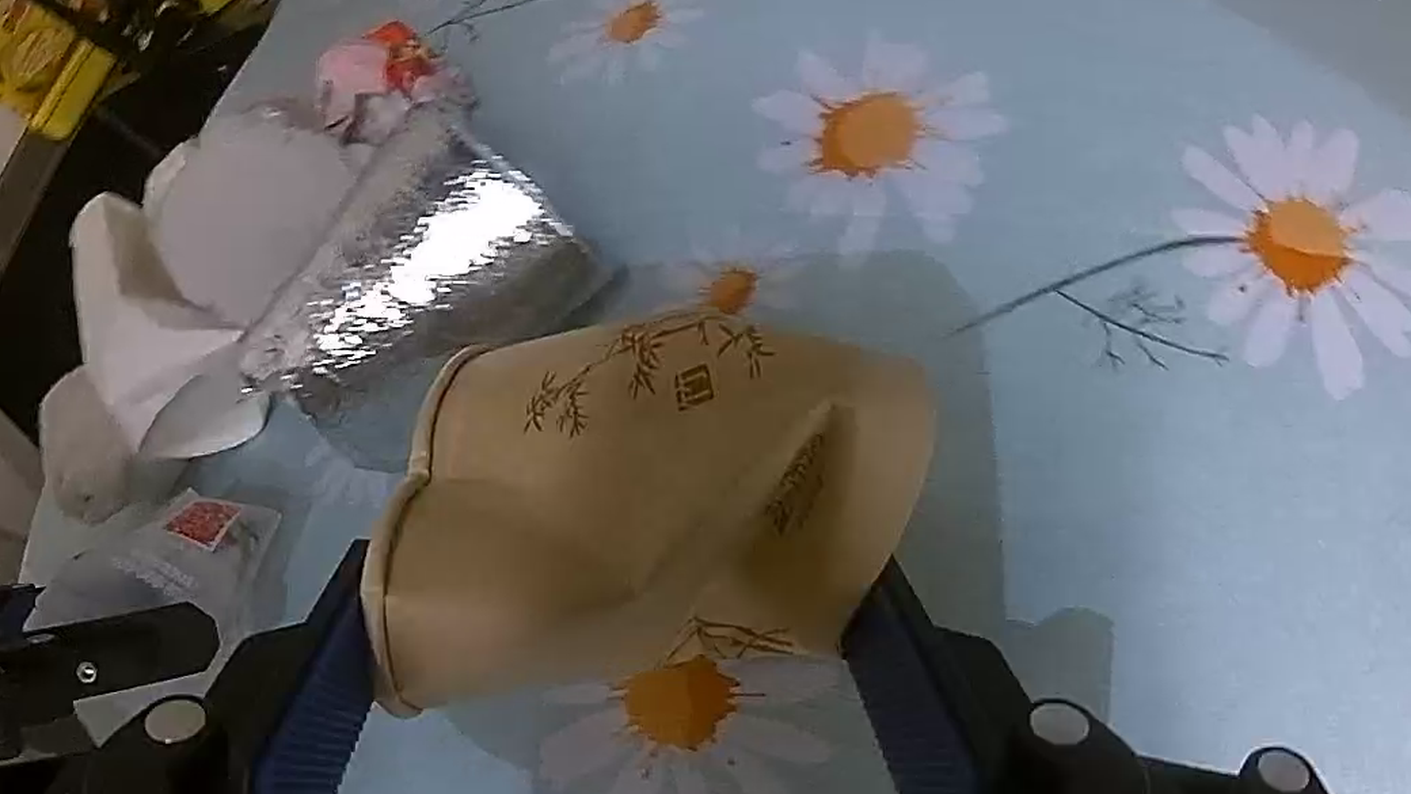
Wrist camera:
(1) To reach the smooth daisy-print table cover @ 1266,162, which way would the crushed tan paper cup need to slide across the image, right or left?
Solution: right
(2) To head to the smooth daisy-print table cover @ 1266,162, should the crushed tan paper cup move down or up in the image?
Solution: up
